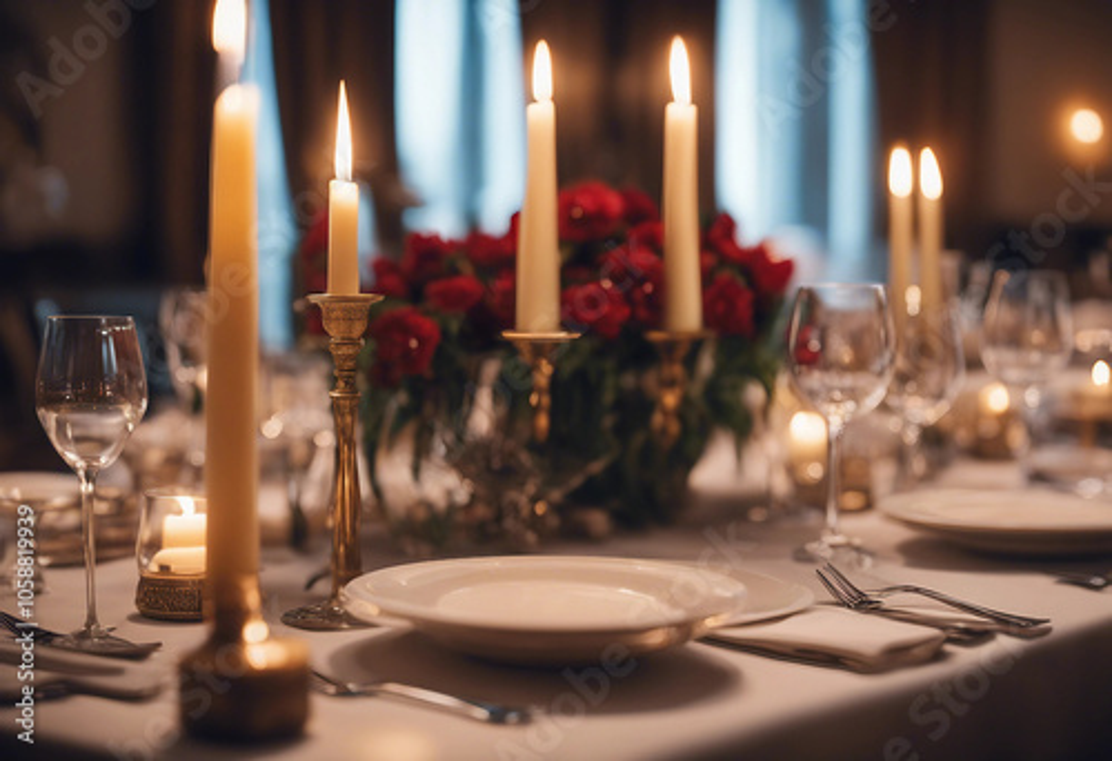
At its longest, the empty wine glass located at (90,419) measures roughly 0.22 metres.
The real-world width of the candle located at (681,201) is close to 0.03 metres.
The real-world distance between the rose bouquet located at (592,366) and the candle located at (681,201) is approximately 0.16 metres.
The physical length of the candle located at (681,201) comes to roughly 0.25 metres.
